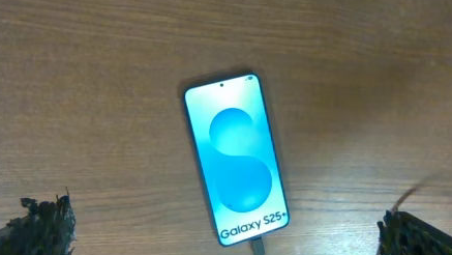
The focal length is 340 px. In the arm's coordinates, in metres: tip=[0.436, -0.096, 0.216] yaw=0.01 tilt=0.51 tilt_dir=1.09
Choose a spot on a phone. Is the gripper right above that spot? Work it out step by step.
Phone: pixel (228, 116)
Where the gripper would land: (171, 141)
Gap right in the picture ≈ 0.051 m
Gap up in the picture ≈ 0.022 m
Picture right, in the arm's axes = (cos(yaw), sin(yaw)) = (cos(0.01), sin(0.01)) = (1.000, 0.010)
Picture up, in the arm's axes = (-sin(yaw), cos(yaw)) = (-0.010, 1.000)
Move = gap right × picture right + gap up × picture up = 0.051 × (1.000, 0.010) + 0.022 × (-0.010, 1.000) = (0.051, 0.023) m
Target = tip + move = (0.436, -0.096) + (0.051, 0.023) = (0.487, -0.073) m
Distance to move = √(0.051² + 0.023²) = 0.056 m
Lined up (within 0.02 m)? 0.056 ≥ 0.02, so no
